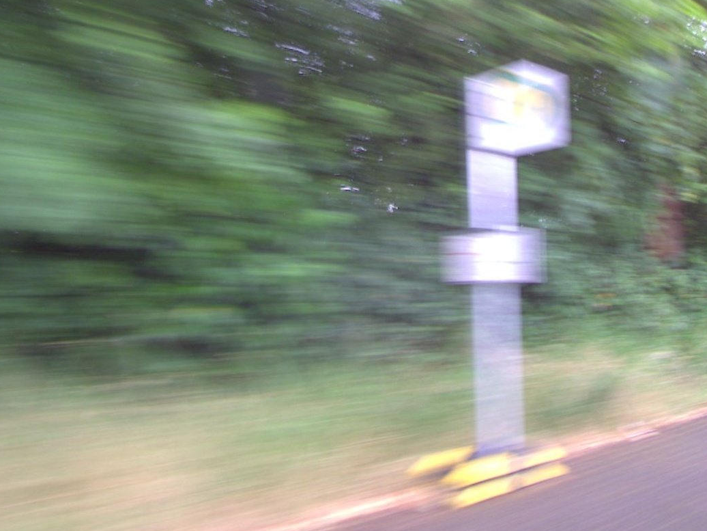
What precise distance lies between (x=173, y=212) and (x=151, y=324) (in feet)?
2.70

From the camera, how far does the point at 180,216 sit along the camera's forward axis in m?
5.41

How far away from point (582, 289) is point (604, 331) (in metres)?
0.60

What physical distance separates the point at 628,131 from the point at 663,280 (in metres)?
2.34

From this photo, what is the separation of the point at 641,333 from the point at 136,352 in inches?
269

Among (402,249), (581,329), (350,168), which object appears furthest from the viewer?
(581,329)

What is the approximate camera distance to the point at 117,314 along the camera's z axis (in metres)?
5.25

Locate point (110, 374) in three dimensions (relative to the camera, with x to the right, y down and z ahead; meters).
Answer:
(-1.93, 0.84, 5.48)

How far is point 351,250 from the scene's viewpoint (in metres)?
6.47

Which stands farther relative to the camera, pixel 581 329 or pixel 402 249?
pixel 581 329

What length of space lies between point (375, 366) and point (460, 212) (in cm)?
221

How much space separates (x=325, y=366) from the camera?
19.7ft

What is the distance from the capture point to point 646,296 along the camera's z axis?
9.31 m

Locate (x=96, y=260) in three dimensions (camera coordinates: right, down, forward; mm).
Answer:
(-1972, -39, 5296)

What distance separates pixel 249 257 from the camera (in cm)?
530

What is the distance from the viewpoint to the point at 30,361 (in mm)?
4853

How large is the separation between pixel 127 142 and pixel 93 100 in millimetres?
759

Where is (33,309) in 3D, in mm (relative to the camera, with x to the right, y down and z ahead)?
(-2343, 316, 5066)

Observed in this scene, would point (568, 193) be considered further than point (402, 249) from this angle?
Yes

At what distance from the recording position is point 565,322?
8.85 m

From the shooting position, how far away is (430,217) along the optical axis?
6.31 meters

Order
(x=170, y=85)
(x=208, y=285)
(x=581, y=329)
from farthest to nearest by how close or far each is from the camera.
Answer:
(x=581, y=329), (x=208, y=285), (x=170, y=85)
